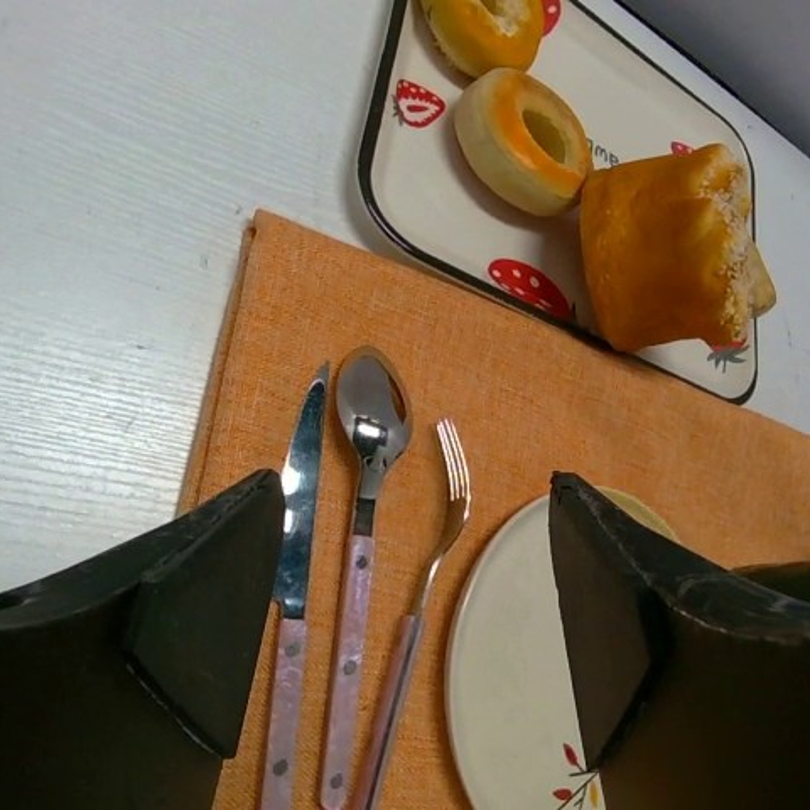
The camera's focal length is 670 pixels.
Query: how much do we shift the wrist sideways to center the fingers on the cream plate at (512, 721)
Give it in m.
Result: Right 0.043 metres.
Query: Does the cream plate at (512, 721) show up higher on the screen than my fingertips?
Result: No.
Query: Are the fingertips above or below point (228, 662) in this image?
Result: Above.
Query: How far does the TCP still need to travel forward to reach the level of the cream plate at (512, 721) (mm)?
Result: 9 millimetres.
